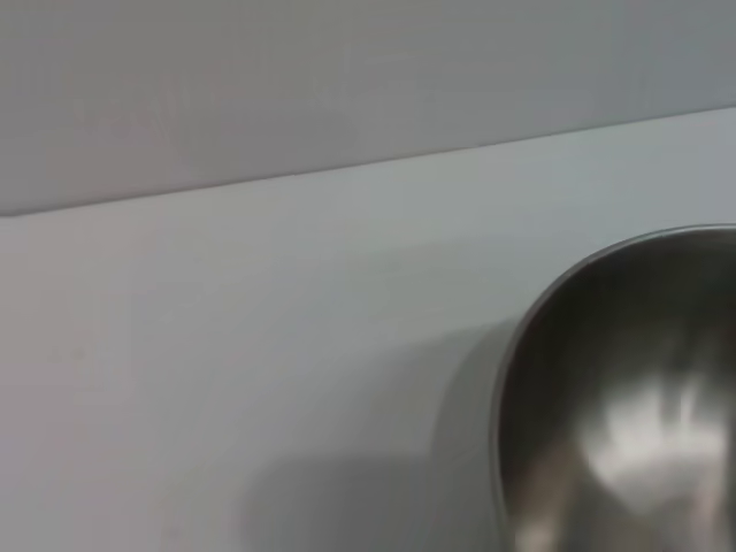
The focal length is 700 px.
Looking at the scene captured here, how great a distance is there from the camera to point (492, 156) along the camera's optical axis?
0.452 metres

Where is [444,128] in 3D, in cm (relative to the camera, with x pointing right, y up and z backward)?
(5.2, 9.3, -43.4)

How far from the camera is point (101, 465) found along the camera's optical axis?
1.064 ft

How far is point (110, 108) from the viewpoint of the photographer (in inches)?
14.33

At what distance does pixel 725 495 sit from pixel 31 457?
310 millimetres

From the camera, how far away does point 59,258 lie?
0.400m

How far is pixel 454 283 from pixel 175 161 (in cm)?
17.4

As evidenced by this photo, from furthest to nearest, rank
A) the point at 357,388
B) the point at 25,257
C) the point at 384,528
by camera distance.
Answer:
the point at 25,257
the point at 357,388
the point at 384,528

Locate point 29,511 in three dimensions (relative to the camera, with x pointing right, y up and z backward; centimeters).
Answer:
(-14.5, -10.2, -31.1)

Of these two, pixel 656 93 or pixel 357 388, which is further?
pixel 656 93

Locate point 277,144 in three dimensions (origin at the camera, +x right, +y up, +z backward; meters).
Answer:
(-0.049, 0.079, -0.412)

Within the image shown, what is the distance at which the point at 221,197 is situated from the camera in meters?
0.427

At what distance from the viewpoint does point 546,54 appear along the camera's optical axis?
404 millimetres

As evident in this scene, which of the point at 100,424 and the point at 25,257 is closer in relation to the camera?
the point at 100,424

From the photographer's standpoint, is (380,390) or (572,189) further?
(572,189)

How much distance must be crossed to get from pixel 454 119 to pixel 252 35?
0.139 m

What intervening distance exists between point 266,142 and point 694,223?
257 millimetres

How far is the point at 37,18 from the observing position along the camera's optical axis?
315 millimetres

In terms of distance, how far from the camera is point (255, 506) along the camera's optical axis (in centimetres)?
31.3

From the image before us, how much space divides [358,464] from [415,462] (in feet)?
0.087

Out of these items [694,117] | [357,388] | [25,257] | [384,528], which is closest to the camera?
[384,528]

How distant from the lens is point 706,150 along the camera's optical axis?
45.8cm

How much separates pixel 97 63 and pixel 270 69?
85 mm
